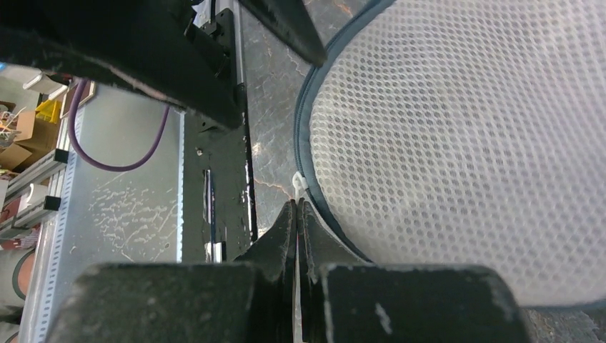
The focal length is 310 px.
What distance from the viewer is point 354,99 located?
0.153 meters

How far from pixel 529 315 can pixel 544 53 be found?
0.167m

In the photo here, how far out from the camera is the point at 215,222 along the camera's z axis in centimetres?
38.1

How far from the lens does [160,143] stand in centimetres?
49.0

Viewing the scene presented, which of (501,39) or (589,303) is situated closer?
(589,303)

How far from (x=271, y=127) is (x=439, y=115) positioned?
253mm

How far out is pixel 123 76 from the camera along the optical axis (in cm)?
12.1

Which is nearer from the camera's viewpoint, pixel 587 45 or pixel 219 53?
pixel 587 45

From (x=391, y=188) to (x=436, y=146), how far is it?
0.028 metres

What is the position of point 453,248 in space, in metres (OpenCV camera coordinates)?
(0.062, 0.031, 0.125)

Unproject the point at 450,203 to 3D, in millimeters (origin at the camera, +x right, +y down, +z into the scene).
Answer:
(63, 13, 129)

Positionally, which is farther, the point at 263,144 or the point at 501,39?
the point at 263,144

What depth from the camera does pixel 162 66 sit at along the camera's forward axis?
0.133 metres

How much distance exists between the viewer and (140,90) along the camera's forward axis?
0.422 feet

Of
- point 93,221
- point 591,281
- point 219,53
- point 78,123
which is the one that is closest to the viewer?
point 591,281

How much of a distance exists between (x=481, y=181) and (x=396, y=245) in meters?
0.044

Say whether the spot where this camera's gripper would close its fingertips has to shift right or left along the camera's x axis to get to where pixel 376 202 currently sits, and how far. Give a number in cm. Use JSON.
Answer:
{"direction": "right", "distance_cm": 3.5}

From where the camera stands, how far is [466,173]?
0.130m

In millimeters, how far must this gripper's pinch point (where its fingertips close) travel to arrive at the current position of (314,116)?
46

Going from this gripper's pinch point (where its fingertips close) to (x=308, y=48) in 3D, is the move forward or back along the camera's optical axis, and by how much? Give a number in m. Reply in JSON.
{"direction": "back", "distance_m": 0.029}

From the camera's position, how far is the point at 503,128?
5.19 inches

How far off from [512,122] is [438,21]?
62 mm

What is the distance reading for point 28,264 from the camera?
657 mm

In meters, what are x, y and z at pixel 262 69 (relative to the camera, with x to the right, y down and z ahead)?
(-0.051, -0.136, 0.409)

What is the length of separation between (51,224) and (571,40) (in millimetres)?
826

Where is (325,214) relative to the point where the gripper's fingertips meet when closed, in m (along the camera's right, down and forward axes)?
(0.012, 0.002, -0.012)

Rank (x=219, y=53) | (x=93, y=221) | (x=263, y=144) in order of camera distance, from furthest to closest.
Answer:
(x=93, y=221)
(x=219, y=53)
(x=263, y=144)
